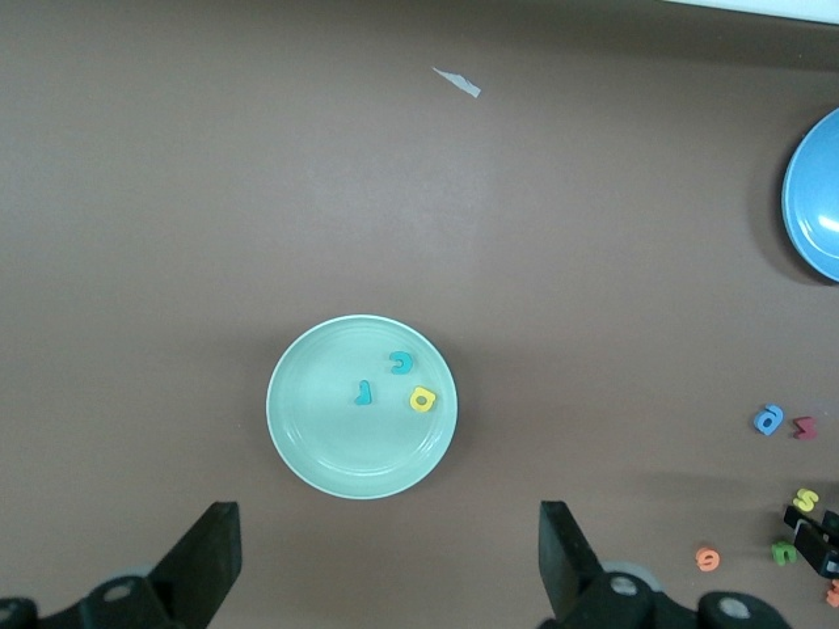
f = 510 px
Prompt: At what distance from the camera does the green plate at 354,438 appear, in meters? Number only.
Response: 0.549

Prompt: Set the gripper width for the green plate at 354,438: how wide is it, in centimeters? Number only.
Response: 19.6

